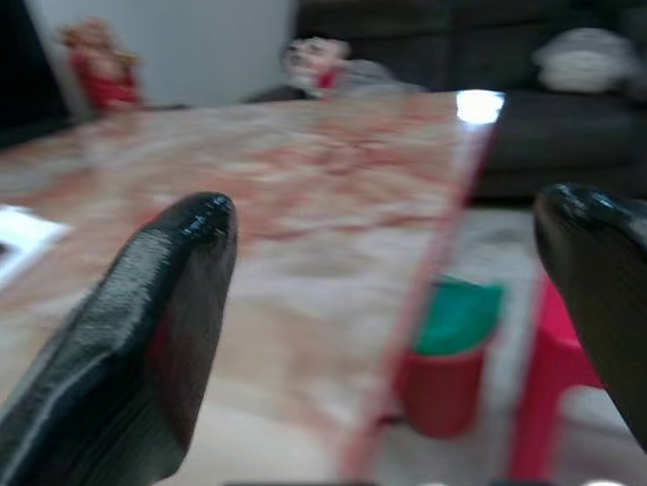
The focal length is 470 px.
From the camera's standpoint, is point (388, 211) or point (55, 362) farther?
point (388, 211)

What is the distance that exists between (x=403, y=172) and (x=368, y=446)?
0.325 meters

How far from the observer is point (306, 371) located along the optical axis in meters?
0.237

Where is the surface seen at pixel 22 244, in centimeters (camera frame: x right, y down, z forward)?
(-24.3, 0.1, 37.7)

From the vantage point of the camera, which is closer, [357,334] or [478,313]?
[357,334]

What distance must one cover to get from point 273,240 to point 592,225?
0.993ft

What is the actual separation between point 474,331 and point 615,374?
2.606 ft

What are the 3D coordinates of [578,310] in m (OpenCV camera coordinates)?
(0.049, 0.013, 0.087)

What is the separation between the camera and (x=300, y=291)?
30.1 centimetres

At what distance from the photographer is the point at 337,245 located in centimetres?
34.9

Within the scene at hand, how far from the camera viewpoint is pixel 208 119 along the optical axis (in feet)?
2.700

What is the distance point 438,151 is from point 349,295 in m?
0.289

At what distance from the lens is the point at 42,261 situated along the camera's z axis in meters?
0.377

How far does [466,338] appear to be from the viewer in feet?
2.701

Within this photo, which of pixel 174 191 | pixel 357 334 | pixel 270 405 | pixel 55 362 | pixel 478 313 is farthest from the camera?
pixel 478 313

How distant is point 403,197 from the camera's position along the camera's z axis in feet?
1.367

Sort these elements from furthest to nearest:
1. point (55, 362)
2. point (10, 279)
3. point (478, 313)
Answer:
point (478, 313) → point (10, 279) → point (55, 362)

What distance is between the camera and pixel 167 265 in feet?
0.217

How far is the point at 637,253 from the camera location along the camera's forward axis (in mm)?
68

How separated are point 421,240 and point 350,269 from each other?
0.211 feet

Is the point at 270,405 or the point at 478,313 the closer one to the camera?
the point at 270,405

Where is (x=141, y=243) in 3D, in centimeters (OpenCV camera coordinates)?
(-2.8, 0.0, 7.1)
